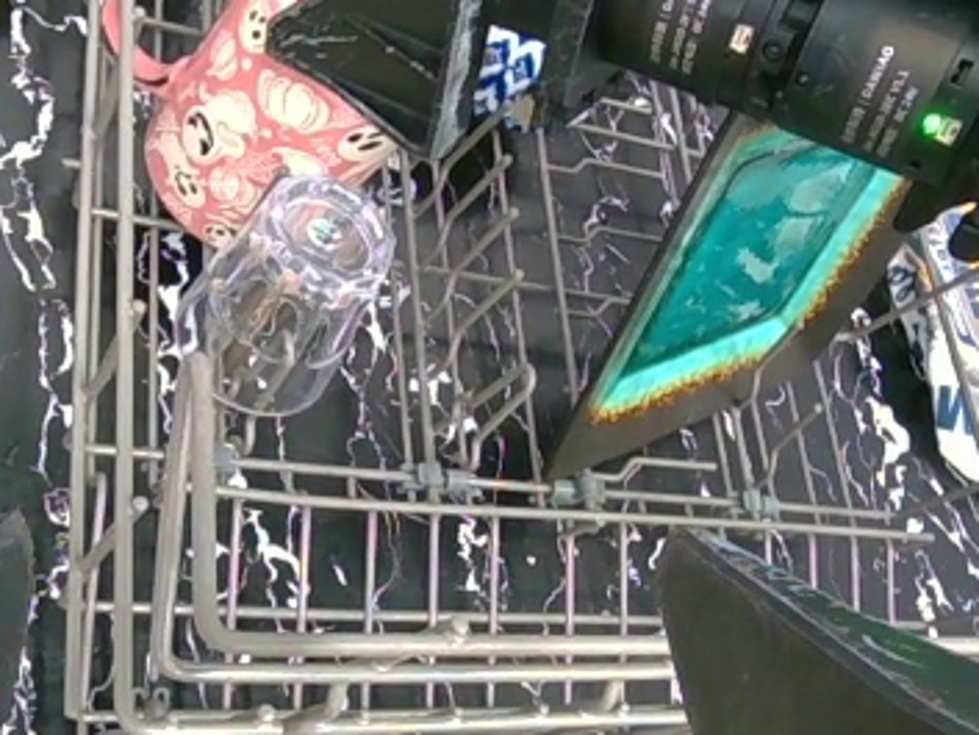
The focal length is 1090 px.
From the end effector fingertips to the dish rack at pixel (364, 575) it is 35.2 centimeters.
Relative to the camera, the pink cup sits at a depth of 40.7 centimeters.
The left-right offset of the pink cup with respect to the end effector is 4.7 centimeters to the left.
